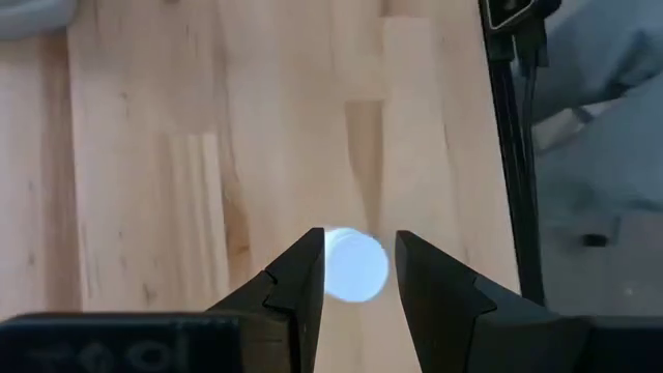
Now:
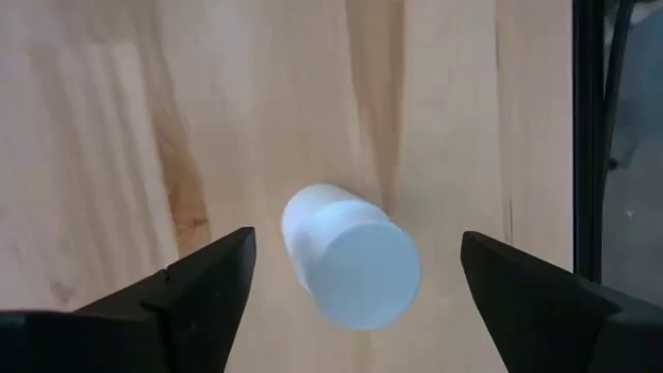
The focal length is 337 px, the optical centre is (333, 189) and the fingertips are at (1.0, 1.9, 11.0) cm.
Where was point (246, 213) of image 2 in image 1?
[275, 240]
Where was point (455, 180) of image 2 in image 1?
[422, 224]
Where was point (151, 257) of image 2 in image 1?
[210, 275]
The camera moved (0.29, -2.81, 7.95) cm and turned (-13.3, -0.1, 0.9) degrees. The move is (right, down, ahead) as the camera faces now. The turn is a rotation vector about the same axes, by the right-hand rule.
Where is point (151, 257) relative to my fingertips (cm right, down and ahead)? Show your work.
Same point in image 1: (210, 275)
Lens distortion: small
With the camera's turn undone = (210, 275) rotated by (13.3, 0.1, -0.9) degrees = (215, 197)
Parallax in x = 215 - 151 = 64 px
Pixels from centre = 215 - 333 = -118 px
Depth = (focal length * move right - pixels from centre * move ahead) / parallax = (337 * 0.29 - (-118) * 7.95) / 64 = (97.73 - (-938.1)) / 64 = 1035.83 / 64 = 16.2 cm
Right of the camera = (x - centre x) * depth / focal length = (151 - 333) * 16.2 / 337 = -8.7 cm
Down from the camera = (y - centre y) * depth / focal length = (257 - 189) * 16.2 / 337 = 3.3 cm
Offset = (right, down, depth) - fingertips = (-8.7, 3.3, 16.2) - (1.0, 1.9, 11.0) = (-9.7, 1.4, 5.2) cm
Between the fingers? no
